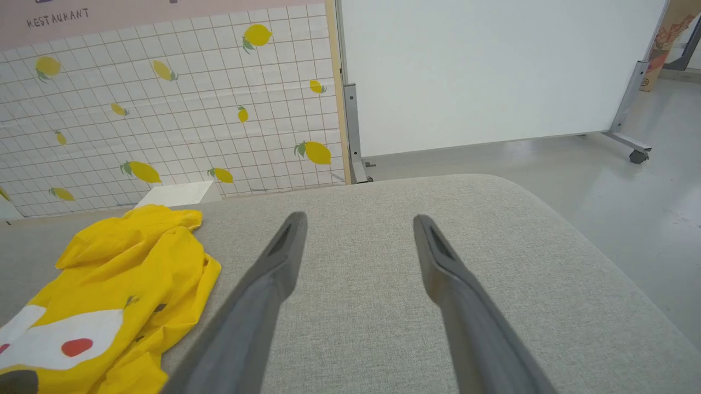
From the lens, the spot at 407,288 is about 25.9 cm away.
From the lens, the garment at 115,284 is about 25.2 cm away.
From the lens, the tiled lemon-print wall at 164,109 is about 76.8 cm away.
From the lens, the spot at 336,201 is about 39.6 cm away.
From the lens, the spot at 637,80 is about 98.2 cm away.
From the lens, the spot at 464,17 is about 84.3 cm away.
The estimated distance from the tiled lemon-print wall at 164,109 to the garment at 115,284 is 69.4 cm.
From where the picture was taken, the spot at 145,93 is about 73.9 cm away.
